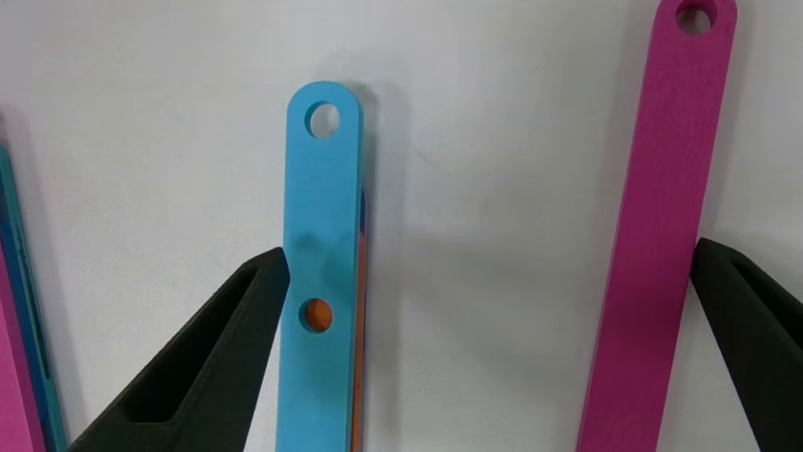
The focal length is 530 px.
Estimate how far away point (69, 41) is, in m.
0.161
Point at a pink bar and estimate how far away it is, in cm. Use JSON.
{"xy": [688, 59], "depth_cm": 11.9}
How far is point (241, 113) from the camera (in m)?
0.151
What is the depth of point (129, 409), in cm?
8.0
